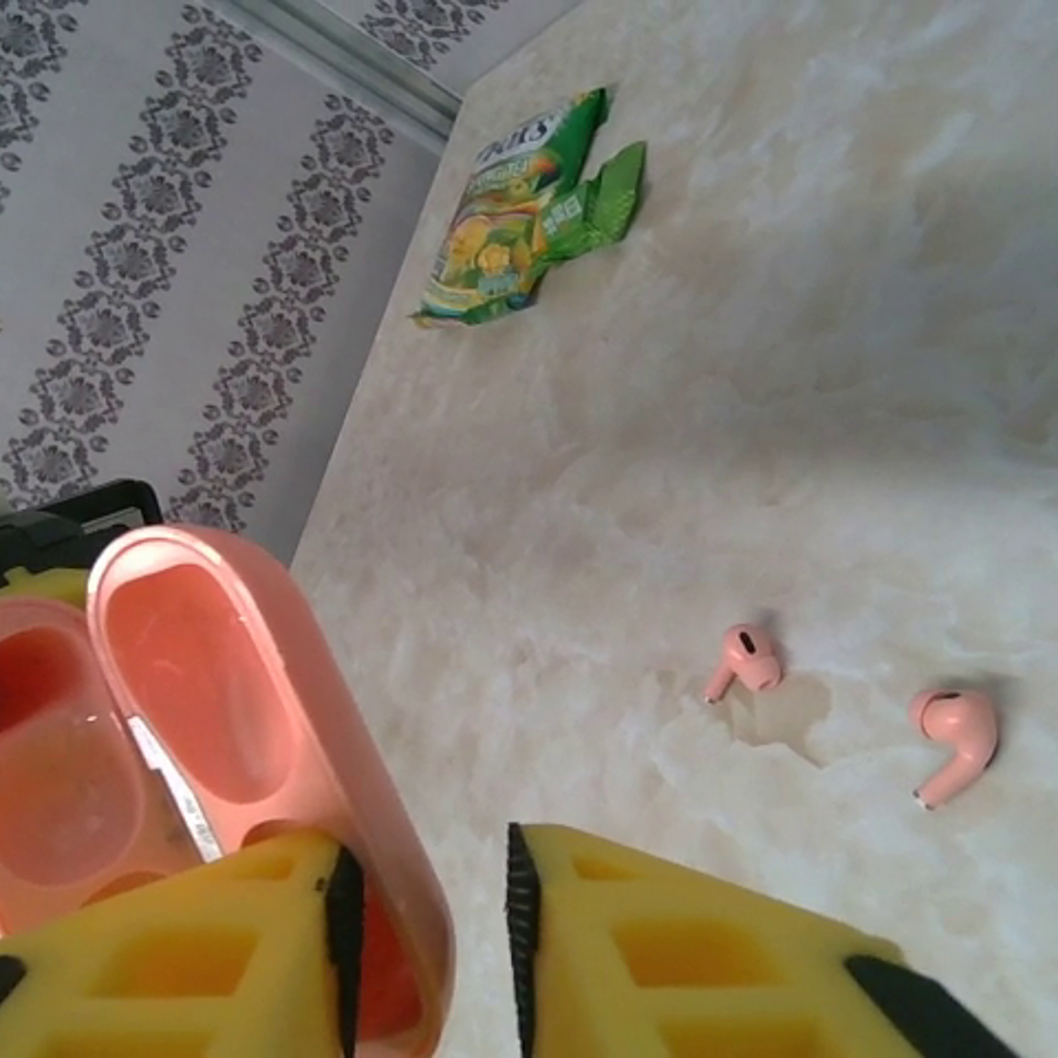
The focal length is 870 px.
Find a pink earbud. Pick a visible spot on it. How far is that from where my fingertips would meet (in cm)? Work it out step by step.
Where the fingertips would meet: at (438, 865), depth ≈ 9.3 cm
Pink earbud: at (957, 717), depth ≈ 21.8 cm
Forward = object depth - fingertip depth = 21.8 - 9.3 = 12.5 cm
Right of the fingertips ≈ 13.3 cm
Down from the fingertips ≈ 1.0 cm
Distance = √(forward² + right² + down²) = √(12.5² + 13.3² + 1.0²) = 18.3 cm
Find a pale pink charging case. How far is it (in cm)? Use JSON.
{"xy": [203, 644], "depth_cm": 9.2}
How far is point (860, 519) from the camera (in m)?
0.28
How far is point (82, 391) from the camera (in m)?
0.71
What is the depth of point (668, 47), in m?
0.48
